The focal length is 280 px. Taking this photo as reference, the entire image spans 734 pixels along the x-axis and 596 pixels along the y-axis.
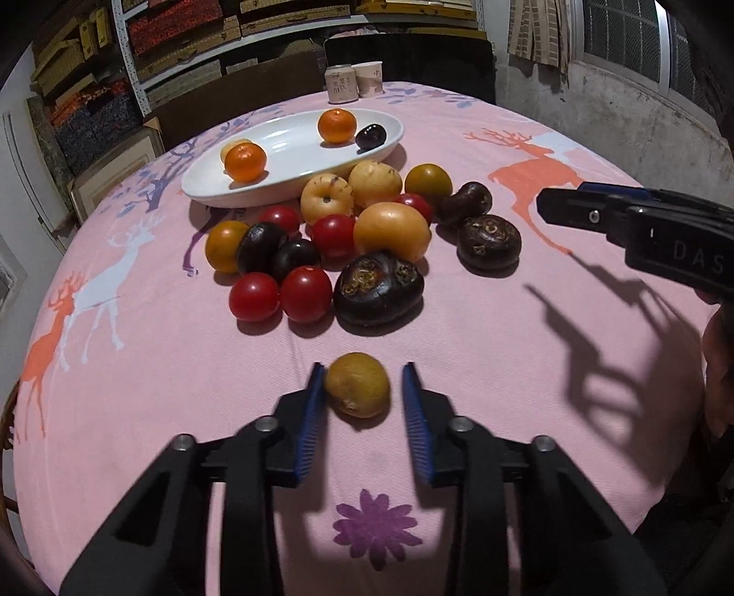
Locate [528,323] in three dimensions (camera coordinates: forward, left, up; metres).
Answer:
(0.136, -0.091, -0.012)

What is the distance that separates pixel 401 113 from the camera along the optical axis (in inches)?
15.47

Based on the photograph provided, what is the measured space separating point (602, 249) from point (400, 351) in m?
0.19

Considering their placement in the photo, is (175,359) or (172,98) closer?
(175,359)

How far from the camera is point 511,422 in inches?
4.16

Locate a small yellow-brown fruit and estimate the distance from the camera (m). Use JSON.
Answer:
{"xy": [358, 385], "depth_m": 0.105}

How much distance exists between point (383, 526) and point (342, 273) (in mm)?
123

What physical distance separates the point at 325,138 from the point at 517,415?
1.070ft

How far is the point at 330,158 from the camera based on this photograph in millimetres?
273

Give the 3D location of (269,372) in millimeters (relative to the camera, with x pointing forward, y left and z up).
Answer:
(137, 48, -36)

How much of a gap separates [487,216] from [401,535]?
0.18 m

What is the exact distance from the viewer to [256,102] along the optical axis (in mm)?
1016

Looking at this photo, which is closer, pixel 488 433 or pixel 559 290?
pixel 488 433

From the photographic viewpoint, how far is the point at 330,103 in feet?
1.67

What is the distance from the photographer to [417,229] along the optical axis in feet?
0.49

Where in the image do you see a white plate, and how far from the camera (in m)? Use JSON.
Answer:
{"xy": [257, 195], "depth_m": 0.197}

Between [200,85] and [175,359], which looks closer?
[175,359]

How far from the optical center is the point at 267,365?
0.14 metres

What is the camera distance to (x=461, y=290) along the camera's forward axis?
0.15m
